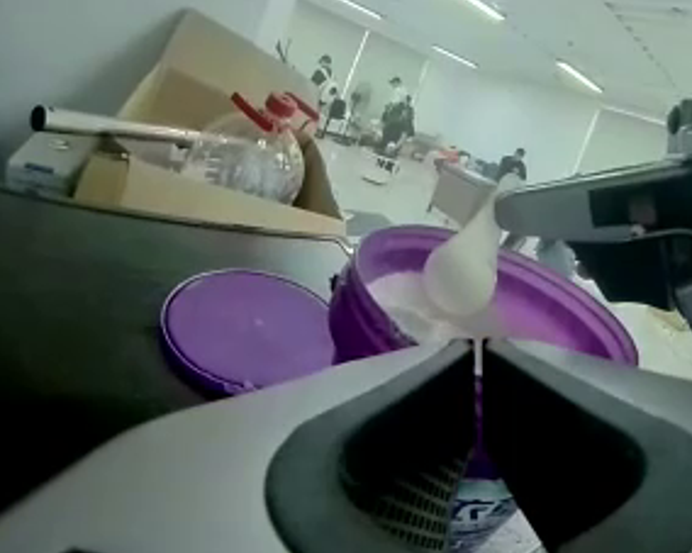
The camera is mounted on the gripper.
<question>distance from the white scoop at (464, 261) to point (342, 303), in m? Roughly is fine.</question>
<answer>0.09</answer>
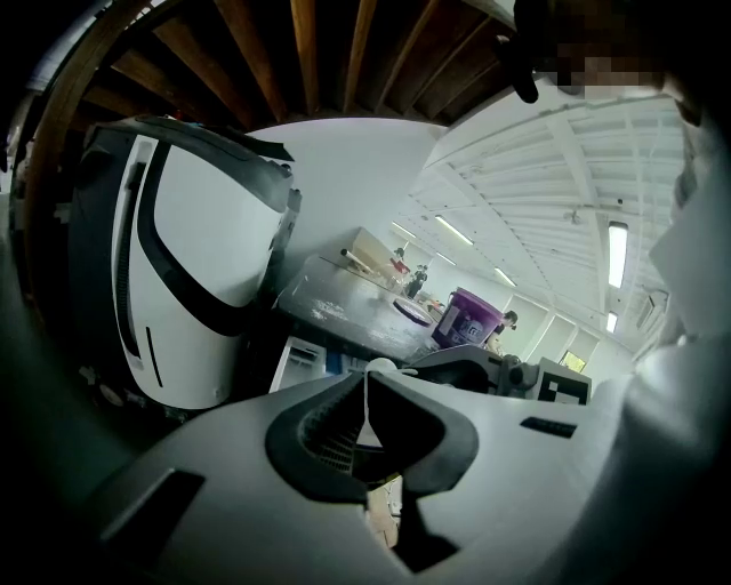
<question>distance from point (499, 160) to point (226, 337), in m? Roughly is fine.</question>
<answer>2.71</answer>
